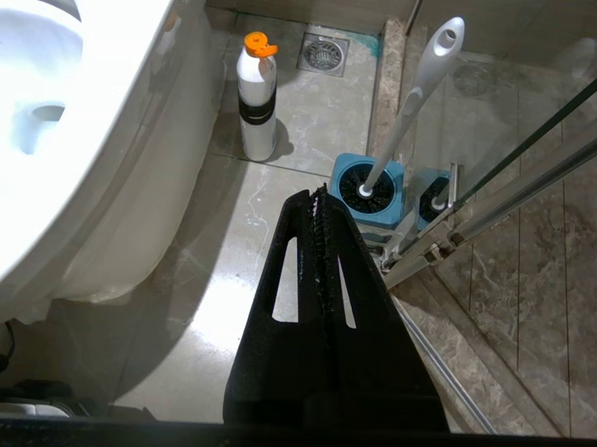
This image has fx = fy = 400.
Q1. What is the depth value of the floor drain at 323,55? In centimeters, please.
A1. around 84.6 centimeters

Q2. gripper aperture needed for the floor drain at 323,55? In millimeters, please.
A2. around 97 millimeters

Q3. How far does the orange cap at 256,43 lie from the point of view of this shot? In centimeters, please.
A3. around 51.1 centimeters

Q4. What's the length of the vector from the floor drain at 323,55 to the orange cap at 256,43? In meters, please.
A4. around 0.381 meters

